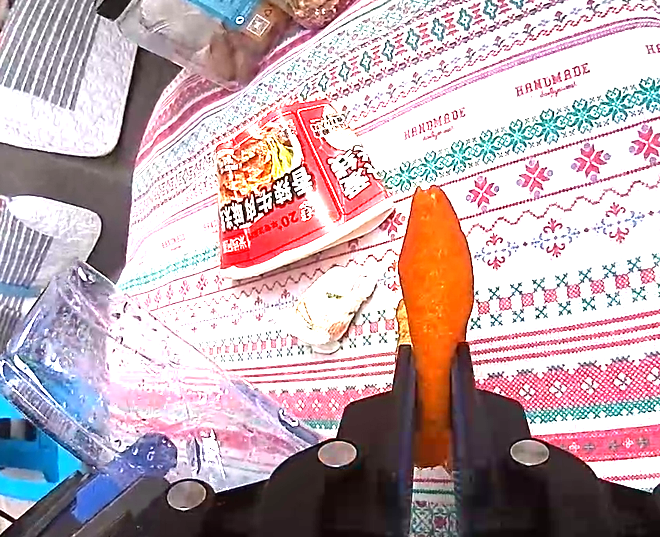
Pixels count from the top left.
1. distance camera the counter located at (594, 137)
190 millimeters
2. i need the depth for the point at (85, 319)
166 millimeters
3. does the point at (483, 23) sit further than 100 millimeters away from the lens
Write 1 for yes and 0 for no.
1
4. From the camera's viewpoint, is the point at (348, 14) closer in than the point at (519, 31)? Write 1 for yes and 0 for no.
0
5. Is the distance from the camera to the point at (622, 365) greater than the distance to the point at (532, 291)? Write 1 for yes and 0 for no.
0
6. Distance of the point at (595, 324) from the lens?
179 millimeters
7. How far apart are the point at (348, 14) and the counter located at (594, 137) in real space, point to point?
216 millimeters
